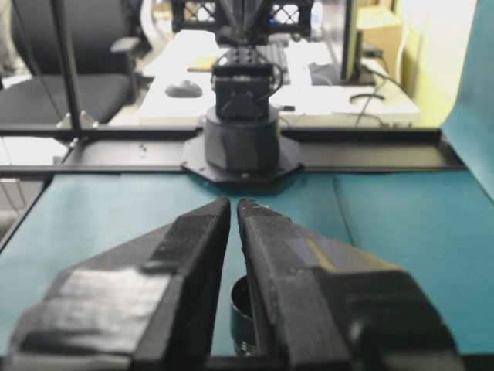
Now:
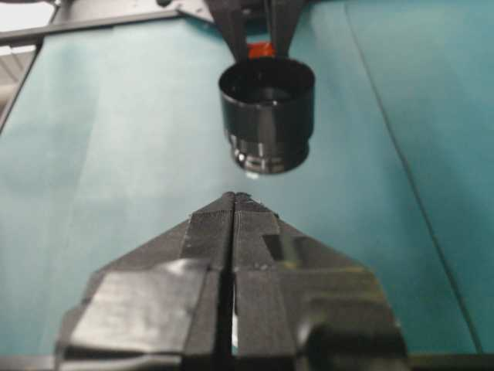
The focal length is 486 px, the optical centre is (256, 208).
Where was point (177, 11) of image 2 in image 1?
[182, 167]
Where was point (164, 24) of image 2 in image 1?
[168, 177]
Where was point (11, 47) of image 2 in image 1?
[21, 180]
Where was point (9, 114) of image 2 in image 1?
[7, 241]
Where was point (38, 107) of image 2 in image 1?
[37, 239]
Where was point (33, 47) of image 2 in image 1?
[41, 183]
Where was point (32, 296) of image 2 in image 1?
out of view
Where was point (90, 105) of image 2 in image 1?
[87, 243]
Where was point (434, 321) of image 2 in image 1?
out of view
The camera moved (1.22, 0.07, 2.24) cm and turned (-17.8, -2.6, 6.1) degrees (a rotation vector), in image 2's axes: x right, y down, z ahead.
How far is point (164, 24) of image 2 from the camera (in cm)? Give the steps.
Same point in image 1: (168, 177)
Lens distortion: small
Without the rotation = (168, 177) rotated by (17.8, 2.6, -6.1) degrees = (174, 28)
Shift in x = 174 − 164 = 10 px
Pixels from centre = 174 − 256 = -82 px
Depth = (focal length × move right − pixels from centre × move ahead) / shift = (486 × 1.22 − (-82) × 2.24) / 10 = (592.92 − (-183.68)) / 10 = 776.6 / 10 = 77.7 cm
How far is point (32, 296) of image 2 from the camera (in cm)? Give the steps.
Same point in image 1: out of view, so can't triangulate
Depth ≈ 42.1 cm
